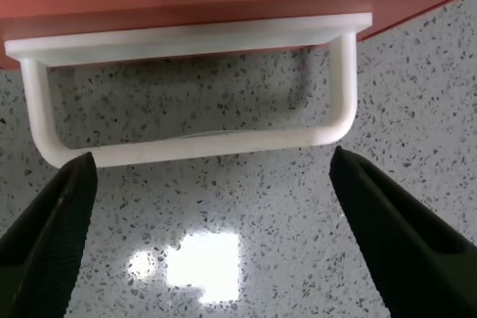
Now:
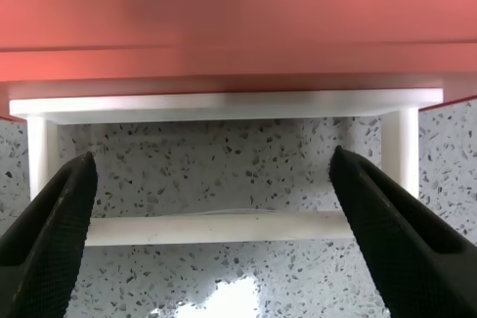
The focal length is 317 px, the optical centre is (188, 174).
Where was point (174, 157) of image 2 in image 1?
[153, 95]
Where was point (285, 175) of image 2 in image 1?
[252, 105]
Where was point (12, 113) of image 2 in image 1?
[7, 54]
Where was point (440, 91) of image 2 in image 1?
[370, 15]
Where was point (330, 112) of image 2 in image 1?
[284, 41]
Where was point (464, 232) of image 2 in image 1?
[403, 145]
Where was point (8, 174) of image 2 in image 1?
[2, 121]
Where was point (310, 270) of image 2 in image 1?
[277, 186]
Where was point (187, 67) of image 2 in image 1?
out of view
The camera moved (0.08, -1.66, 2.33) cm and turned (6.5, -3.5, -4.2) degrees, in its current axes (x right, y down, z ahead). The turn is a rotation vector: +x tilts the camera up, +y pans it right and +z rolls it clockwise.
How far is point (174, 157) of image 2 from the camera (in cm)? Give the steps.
Match in image 1: (153, 95)
Lens distortion: small
Corrected for the turn = (153, 95) rotated by (-6.5, 3.5, 4.2) degrees = (177, 131)
Shift in y = 131 - 157 = -26 px
Pixels from centre = 131 - 174 = -43 px
Depth = (focal length · move down - pixels from centre · move ahead) / shift = (317 · (-1.66) - (-43) · 2.33) / (-26) = (-526.22 - (-100.19)) / (-26) = -426.03 / (-26) = 16.4 cm
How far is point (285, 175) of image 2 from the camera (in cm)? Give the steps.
Match in image 1: (252, 105)
Lens distortion: small
Corrected for the turn = (252, 105) rotated by (-6.5, 3.5, 4.2) degrees = (275, 147)
Shift in y = 147 - 175 = -28 px
Pixels from centre = 147 - 174 = -27 px
Depth = (focal length · move down - pixels from centre · move ahead) / shift = (317 · (-1.66) - (-27) · 2.33) / (-28) = (-526.22 - (-62.91)) / (-28) = -463.31 / (-28) = 16.5 cm
